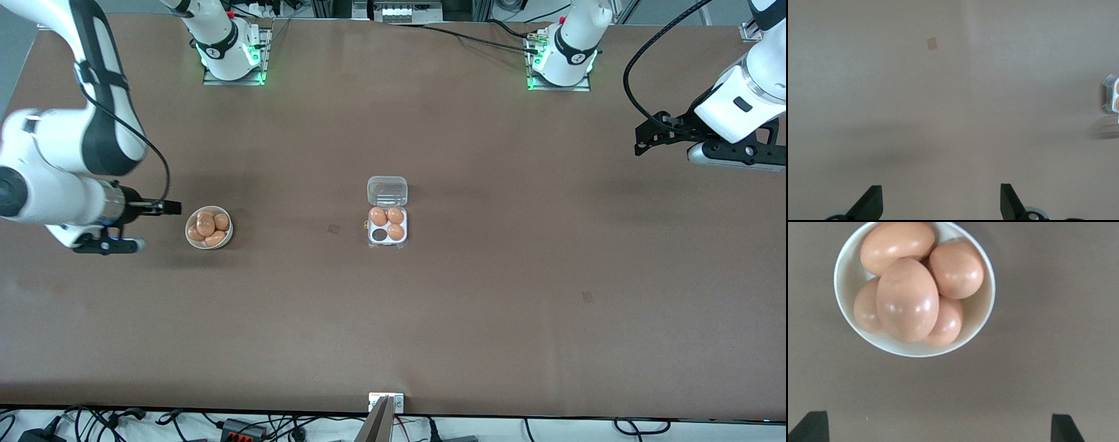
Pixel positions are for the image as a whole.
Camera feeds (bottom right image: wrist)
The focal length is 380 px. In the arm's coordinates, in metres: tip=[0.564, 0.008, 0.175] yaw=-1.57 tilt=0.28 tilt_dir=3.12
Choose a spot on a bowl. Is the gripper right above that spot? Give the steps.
Bowl: at (986, 306)
Going straight down, the gripper lands at: (953, 299)
Error right in the image ≈ 0.025 m
Error up in the image ≈ -0.010 m
Image right, in the arm's axes = (cos(yaw), sin(yaw)) = (cos(-1.57), sin(-1.57)) = (0.001, -1.000)
Image up, in the arm's axes = (-sin(yaw), cos(yaw)) = (1.000, 0.001)
Move = error right * image right + error up * image up = 0.025 * (0.001, -1.000) + (-0.010) * (1.000, 0.001) = (-0.010, -0.025) m
Target = tip + move = (0.564, 0.008) + (-0.010, -0.025) = (0.554, -0.017) m
Length of the move = sqrt((-0.010)^2 + (-0.025)^2) = 0.027 m
Lined up (within 0.02 m)? 0.027 >= 0.02, so no
